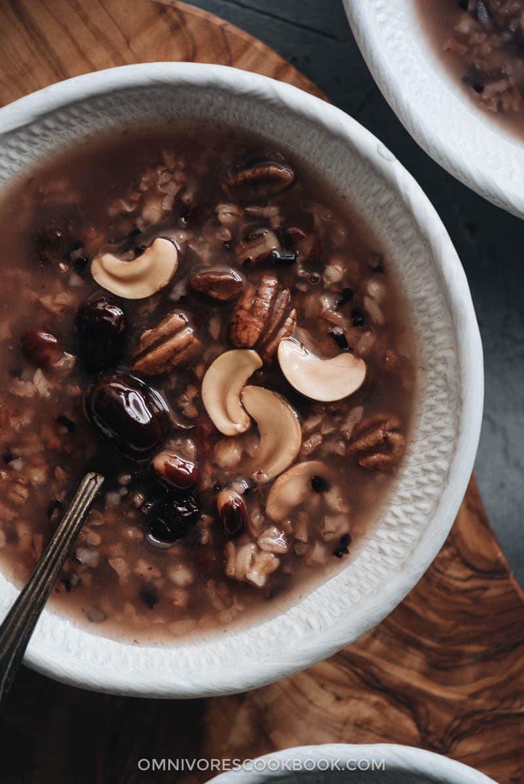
(1) How far away from the viewer does the pecan half at [262, 317] sit?
(a) 81.0 cm (b) 32.4 cm (c) 51.2 cm (d) 128.2 cm
Solution: (b)
(2) How far away from the viewer does the dried fruit piece at [127, 413] sit?
(a) 68.2 cm (b) 31.5 cm
Solution: (b)
(3) How far away from the viewer does the cashew nut at [272, 430] sit?
(a) 33.0 cm (b) 53.6 cm (c) 87.0 cm
Solution: (a)
(4) How far away from the viewer does pixel [287, 254] sit?
(a) 32.8 cm (b) 20.7 cm
Solution: (a)
(5) How far away from the viewer does pixel [279, 645] sit?
(a) 23.0 cm (b) 33.1 cm (c) 47.5 cm (d) 16.0 cm
Solution: (b)
(6) How far away from the viewer does pixel [181, 592] sit?
(a) 67.0 cm (b) 33.6 cm (c) 8.5 cm (d) 16.9 cm
Solution: (b)
(7) Is pixel [328, 124] more than 61 cm from where the picture was taken?
(a) Yes (b) No
Solution: (b)
